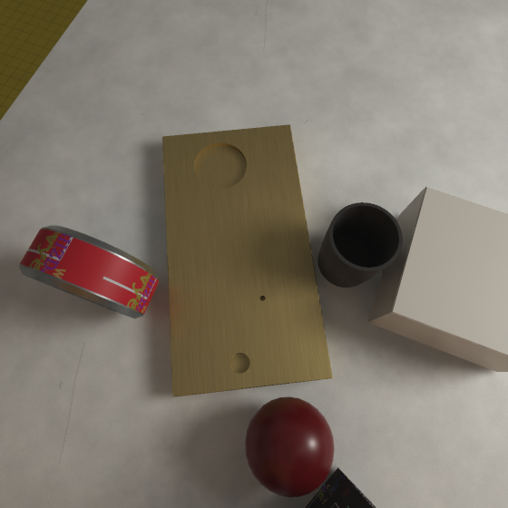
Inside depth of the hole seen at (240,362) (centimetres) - 0.5 cm
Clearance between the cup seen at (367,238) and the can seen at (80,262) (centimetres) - 12.0 cm
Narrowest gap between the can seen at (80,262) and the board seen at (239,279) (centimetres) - 0.9 cm
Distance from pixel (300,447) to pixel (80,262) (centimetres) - 16.6 cm
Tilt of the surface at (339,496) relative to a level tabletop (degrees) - 90°
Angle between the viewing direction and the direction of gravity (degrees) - 18°
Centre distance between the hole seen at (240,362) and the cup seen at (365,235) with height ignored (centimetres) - 11.7 cm
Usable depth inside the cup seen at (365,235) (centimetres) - 5.4 cm
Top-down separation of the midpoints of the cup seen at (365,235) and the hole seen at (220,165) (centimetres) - 13.1 cm
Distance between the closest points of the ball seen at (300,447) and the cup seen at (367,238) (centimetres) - 8.9 cm
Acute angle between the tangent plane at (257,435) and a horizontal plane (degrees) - 53°
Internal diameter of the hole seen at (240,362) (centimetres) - 1.4 cm
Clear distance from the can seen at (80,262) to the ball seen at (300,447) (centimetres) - 10.0 cm
